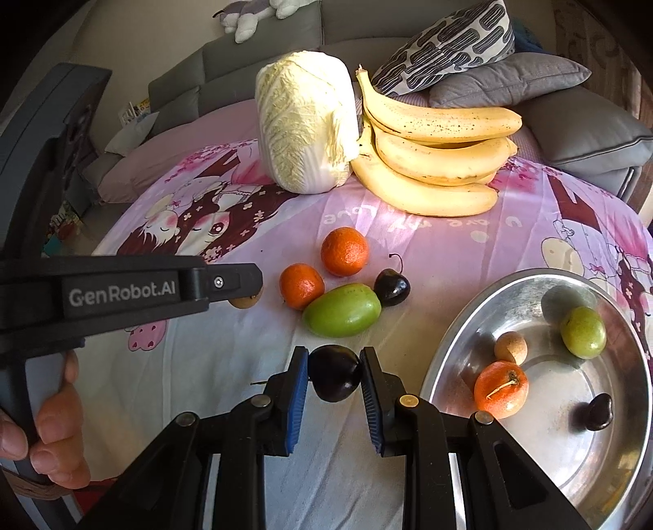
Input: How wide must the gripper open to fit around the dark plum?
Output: 2.5 centimetres
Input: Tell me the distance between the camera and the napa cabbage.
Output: 19.1 centimetres
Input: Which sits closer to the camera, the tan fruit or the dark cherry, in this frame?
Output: The tan fruit
